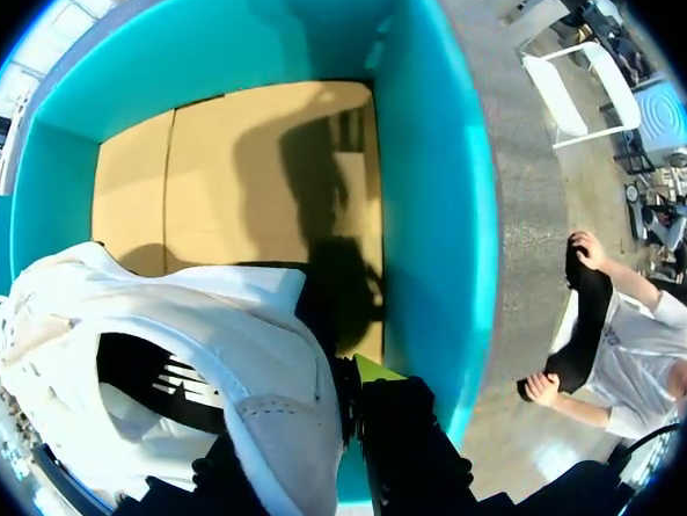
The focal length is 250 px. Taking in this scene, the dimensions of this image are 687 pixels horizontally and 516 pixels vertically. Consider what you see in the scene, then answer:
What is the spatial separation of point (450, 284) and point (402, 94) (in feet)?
0.369

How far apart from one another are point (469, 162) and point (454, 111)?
22 millimetres

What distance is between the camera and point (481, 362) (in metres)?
0.072

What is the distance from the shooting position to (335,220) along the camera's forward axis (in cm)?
20.0

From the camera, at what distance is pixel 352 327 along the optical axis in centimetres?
20.6

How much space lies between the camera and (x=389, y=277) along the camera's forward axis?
0.620 feet

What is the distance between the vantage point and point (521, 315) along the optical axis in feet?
0.732

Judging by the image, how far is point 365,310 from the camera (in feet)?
0.674

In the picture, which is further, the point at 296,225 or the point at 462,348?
the point at 296,225

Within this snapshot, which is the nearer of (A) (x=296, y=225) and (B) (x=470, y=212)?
(B) (x=470, y=212)

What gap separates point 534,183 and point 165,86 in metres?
0.406

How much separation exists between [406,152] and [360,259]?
3.87 inches

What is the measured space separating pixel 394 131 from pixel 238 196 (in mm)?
138

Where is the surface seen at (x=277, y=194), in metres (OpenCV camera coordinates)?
(-0.055, -0.054, 0.196)

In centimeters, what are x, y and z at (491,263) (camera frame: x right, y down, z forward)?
(4.9, 0.2, 7.0)

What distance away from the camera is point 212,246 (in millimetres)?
196

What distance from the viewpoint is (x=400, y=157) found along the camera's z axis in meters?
0.142

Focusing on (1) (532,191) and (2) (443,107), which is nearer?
(2) (443,107)

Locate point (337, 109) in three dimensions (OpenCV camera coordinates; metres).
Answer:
(-0.004, -0.135, 0.194)

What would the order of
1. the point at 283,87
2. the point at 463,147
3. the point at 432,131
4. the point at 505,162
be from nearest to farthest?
the point at 463,147
the point at 432,131
the point at 283,87
the point at 505,162

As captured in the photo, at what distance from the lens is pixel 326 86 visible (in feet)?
0.628

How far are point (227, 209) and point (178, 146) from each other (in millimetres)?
96

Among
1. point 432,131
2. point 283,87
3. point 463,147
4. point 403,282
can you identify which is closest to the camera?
point 463,147
